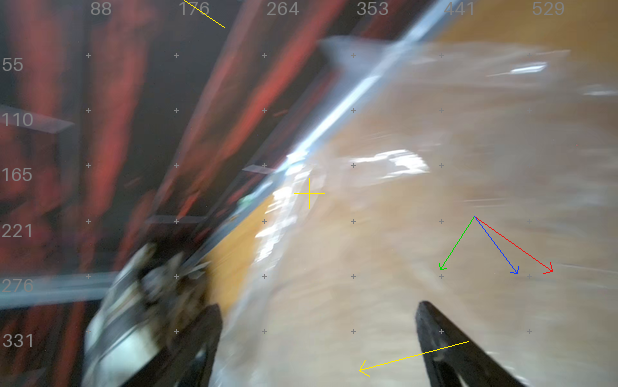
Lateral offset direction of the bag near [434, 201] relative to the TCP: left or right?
right

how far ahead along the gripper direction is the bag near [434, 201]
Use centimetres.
10.8 cm

